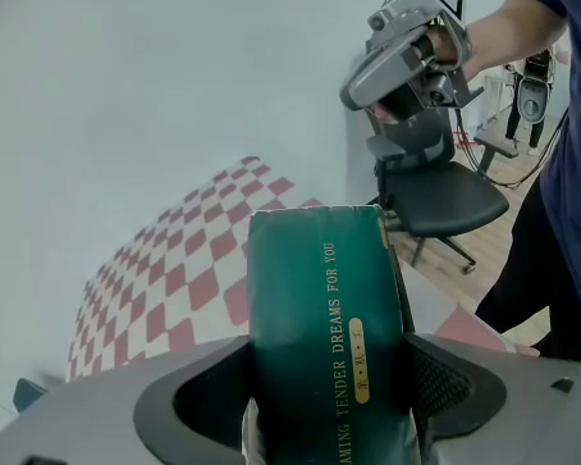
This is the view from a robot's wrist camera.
How far is the point at (279,379) away from the point at (357,296)? Answer in metres.
0.061 m

Distance of the point at (279,379) from camera < 0.04 m?
nope

How far from the camera would you say the point at (398,135) is? Answer in metres.
0.832 m

What is the distance between the point at (283,229) and the point at (398,135), measured point to point? Answer in metres.
1.030 m

Estimate the depth separation of the point at (184,196) relative to the point at (357,296). Answer in metres.
0.707 m

Give an estimate of the distance between the point at (254,87) and the point at (184,196). Answer in metres.
0.531 m

Of the two, the point at (283,229) and the point at (254,87), which is closest to the camera?
the point at (283,229)

